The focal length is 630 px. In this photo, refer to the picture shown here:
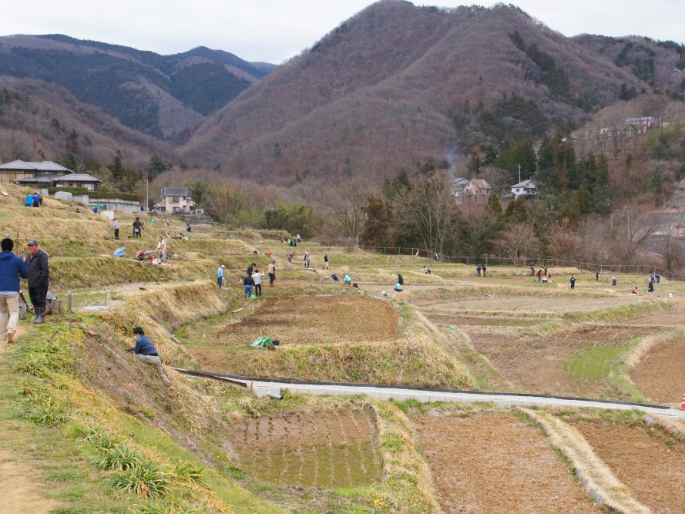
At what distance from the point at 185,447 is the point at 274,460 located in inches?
85.4

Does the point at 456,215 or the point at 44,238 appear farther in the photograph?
the point at 456,215

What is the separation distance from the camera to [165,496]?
6192mm

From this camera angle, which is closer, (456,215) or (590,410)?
(590,410)

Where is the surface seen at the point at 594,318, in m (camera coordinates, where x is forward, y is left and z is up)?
(32.44, -13.09, -3.20)

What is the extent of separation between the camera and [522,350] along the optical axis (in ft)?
83.6

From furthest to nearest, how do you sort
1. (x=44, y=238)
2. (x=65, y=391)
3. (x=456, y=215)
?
(x=456, y=215) → (x=44, y=238) → (x=65, y=391)

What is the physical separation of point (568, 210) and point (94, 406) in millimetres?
78150

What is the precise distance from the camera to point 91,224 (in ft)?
103

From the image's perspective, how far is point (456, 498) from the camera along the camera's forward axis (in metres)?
10.6

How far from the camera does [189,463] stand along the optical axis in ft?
24.9

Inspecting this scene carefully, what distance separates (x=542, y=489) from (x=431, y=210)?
61977mm

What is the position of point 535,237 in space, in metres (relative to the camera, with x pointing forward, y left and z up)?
(70.60, -21.86, 2.17)

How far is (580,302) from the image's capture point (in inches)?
1502

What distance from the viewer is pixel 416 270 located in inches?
2016

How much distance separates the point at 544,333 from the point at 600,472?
16795 mm

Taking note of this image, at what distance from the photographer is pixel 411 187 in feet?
252

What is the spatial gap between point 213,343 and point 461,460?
9.61 metres

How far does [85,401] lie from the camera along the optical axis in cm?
854

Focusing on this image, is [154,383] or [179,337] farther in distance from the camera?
[179,337]

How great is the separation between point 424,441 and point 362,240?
61.8 m

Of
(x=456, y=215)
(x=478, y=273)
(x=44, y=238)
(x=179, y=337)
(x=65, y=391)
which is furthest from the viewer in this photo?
(x=456, y=215)

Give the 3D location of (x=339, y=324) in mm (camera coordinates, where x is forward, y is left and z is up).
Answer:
(23345, 113, -2500)
